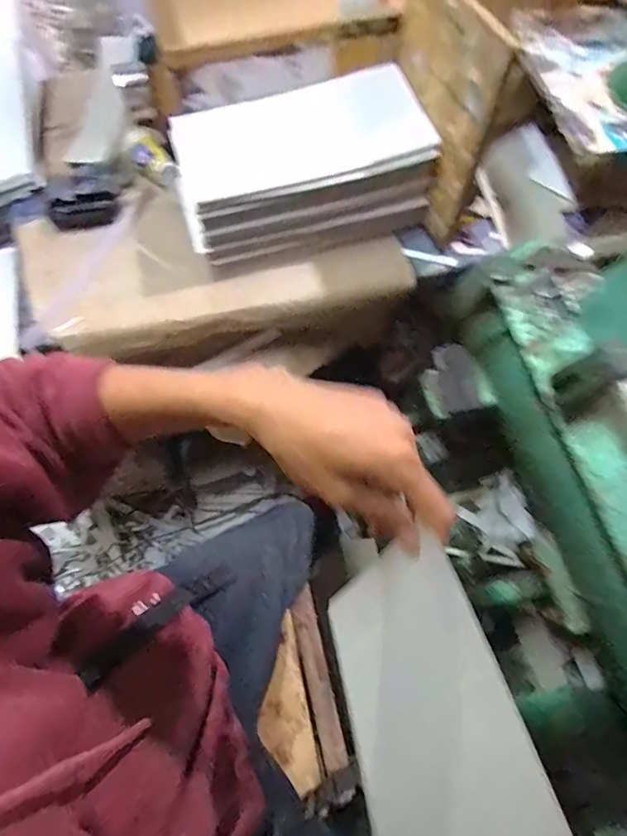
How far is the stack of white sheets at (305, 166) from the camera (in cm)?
72.7
